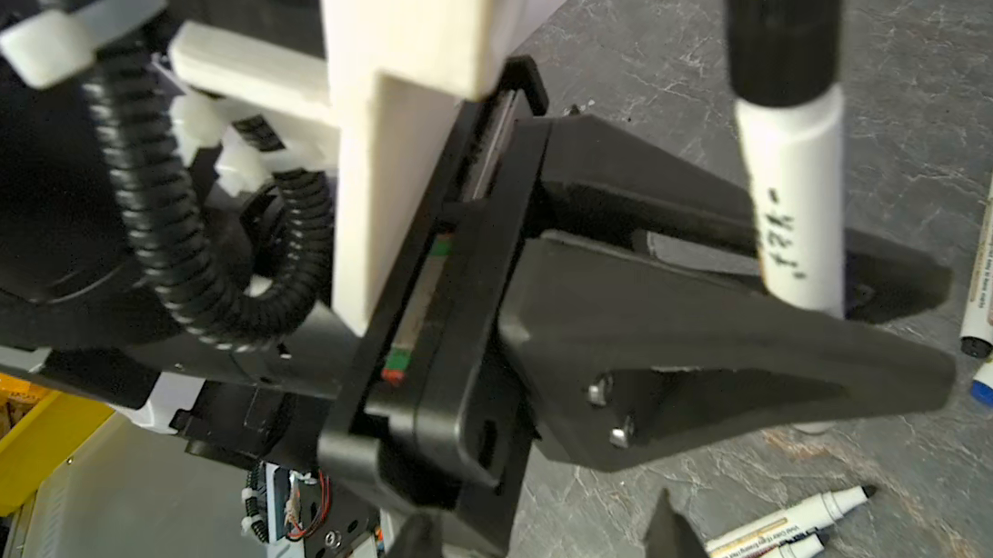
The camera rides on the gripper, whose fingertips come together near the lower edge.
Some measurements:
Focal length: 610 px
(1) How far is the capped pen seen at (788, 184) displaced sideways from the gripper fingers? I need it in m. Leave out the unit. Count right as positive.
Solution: +0.036
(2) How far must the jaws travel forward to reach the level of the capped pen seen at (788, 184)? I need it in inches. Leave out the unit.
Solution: 0.6
